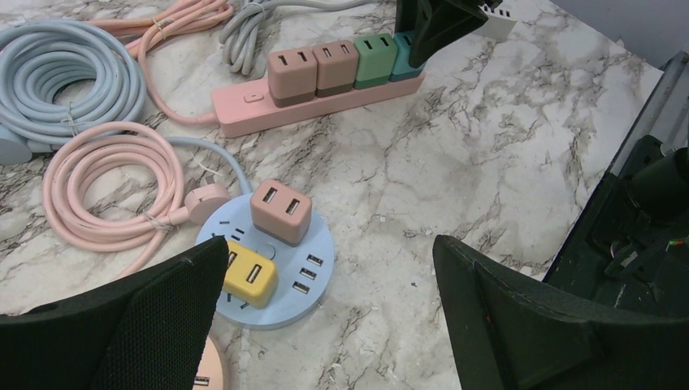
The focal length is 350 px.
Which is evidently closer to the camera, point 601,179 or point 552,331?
point 552,331

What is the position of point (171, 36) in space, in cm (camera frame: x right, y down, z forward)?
(-19.8, -18.3, 39.1)

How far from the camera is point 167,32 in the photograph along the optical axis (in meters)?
0.376

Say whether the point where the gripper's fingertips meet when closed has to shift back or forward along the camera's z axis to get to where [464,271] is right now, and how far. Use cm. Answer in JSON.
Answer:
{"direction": "back", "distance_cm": 3.6}

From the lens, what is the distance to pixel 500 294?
0.088 meters

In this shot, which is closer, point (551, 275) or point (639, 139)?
point (551, 275)

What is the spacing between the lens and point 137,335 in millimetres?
83

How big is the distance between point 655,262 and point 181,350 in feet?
1.456

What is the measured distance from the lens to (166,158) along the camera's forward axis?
305mm

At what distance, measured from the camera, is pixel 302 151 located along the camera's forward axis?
0.354 metres

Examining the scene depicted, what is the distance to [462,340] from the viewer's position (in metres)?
0.115

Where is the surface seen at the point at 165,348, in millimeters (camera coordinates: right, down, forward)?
(-50, 41, 97)

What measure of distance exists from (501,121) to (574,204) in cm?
12.2

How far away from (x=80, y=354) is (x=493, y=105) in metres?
0.450

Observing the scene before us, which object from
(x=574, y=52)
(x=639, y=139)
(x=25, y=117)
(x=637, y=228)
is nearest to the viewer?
(x=25, y=117)

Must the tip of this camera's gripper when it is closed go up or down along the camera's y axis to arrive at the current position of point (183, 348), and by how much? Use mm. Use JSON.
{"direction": "down", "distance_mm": 27}

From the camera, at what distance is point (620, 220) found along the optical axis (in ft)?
1.216

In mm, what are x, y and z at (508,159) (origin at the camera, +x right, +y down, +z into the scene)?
(179, -44, 392)

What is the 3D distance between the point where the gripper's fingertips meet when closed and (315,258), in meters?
0.135

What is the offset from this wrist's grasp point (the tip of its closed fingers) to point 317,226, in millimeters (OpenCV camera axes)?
(-18, 4, 140)

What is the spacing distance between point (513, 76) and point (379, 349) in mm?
381

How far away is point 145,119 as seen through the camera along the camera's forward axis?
34.0cm

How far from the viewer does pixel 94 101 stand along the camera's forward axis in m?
0.296

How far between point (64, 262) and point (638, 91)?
69.0 cm

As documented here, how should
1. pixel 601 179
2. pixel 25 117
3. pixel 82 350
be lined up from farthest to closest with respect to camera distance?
1. pixel 601 179
2. pixel 25 117
3. pixel 82 350

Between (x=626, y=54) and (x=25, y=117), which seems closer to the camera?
(x=25, y=117)

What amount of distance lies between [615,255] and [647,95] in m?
0.284
